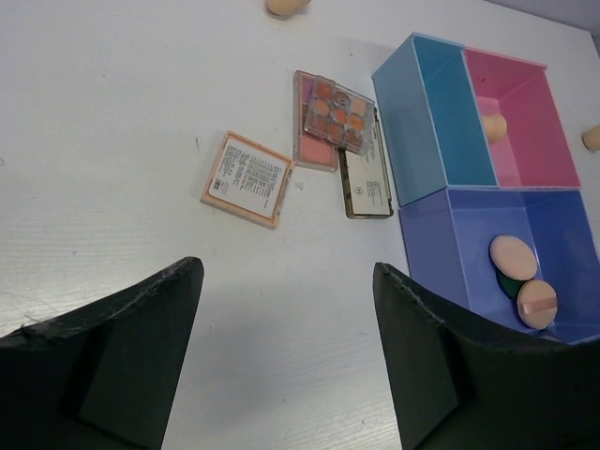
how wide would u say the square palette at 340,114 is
About 0.072 m
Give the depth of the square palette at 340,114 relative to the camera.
About 0.377 m
